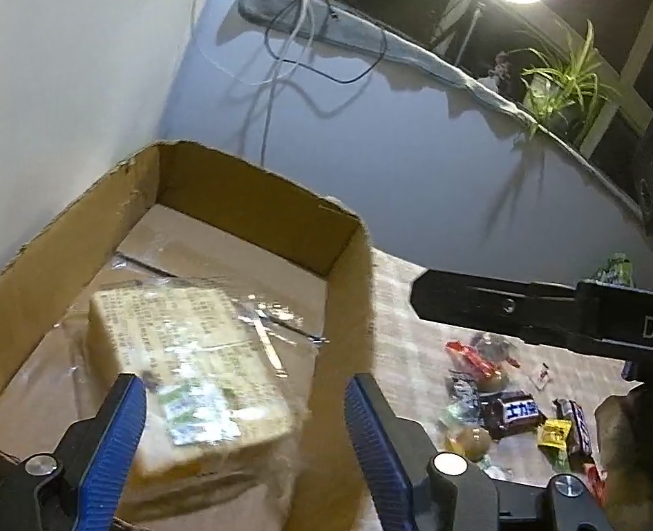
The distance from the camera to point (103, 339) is 7.0 inches.
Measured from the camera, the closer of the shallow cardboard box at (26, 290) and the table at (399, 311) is the shallow cardboard box.
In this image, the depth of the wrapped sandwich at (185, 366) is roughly 7.0 inches.
